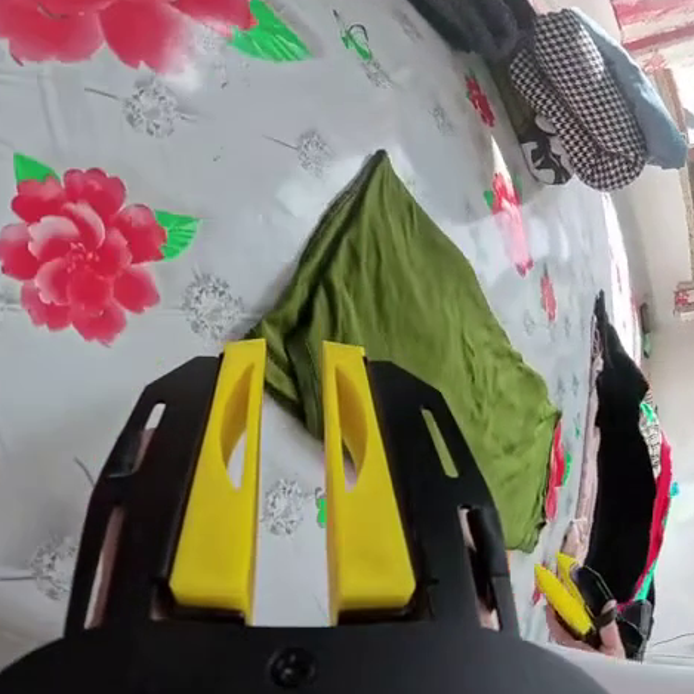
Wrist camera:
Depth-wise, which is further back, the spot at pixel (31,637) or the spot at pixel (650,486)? spot at pixel (650,486)
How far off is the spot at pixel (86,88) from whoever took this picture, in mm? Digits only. 152
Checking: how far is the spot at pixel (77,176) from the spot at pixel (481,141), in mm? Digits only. 492
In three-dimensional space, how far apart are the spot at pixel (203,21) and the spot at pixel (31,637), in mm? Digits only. 341
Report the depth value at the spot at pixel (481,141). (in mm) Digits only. 493
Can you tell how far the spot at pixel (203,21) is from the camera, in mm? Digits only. 200
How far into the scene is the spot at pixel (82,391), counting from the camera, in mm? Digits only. 148
